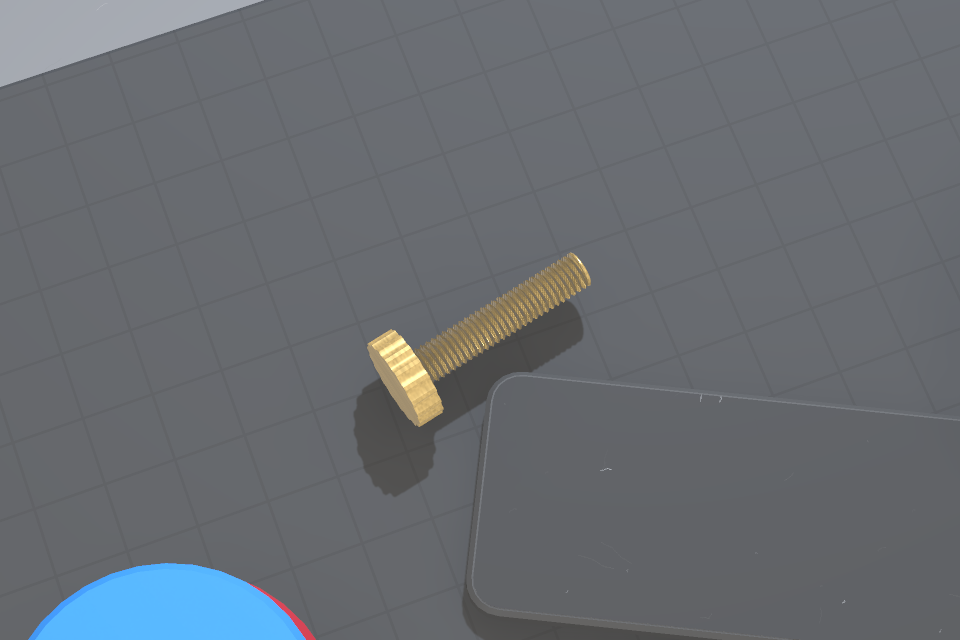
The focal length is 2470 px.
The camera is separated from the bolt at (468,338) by 725 mm.
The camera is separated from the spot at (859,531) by 715 mm.
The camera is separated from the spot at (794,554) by 713 mm.
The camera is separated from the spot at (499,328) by 726 mm.
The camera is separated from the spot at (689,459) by 723 mm.
